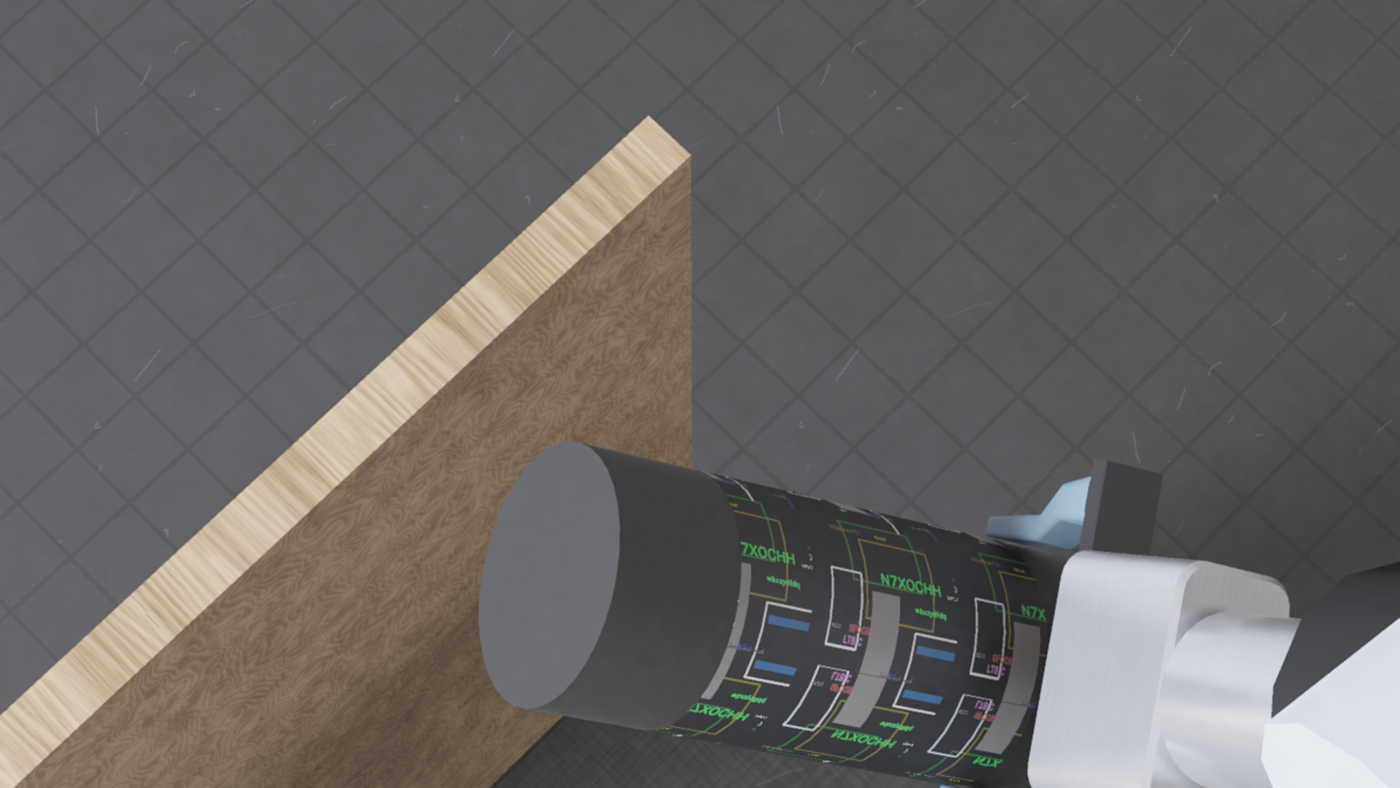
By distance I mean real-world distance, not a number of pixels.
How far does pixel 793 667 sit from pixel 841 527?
0.047m

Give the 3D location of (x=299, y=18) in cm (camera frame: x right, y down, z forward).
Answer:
(-30.2, -28.4, 229.2)

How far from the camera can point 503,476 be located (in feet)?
3.701

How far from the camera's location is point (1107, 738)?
32.84 inches

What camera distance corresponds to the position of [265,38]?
2.287 metres

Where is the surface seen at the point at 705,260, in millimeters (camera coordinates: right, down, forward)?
(4, -98, 2235)

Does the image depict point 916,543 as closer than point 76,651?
Yes

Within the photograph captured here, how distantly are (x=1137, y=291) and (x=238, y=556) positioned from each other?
1350 millimetres

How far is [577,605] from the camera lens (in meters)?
0.833

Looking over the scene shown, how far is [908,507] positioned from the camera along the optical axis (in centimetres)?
217.9

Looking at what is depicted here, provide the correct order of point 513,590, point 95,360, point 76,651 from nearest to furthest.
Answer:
point 513,590, point 76,651, point 95,360

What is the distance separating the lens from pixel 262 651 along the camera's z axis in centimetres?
105.1

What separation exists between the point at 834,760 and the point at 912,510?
4.243ft

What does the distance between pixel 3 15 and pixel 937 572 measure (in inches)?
61.65

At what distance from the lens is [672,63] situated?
228.2 cm

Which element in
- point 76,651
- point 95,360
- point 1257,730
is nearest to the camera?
point 1257,730

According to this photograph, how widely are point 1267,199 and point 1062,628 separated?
1441 millimetres

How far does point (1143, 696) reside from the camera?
2.708 feet

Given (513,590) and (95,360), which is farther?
(95,360)

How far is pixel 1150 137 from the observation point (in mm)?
2264

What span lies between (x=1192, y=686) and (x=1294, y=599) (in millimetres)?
1388

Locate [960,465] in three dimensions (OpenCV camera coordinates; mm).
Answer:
(188, 52, 2189)

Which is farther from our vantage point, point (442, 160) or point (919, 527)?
point (442, 160)
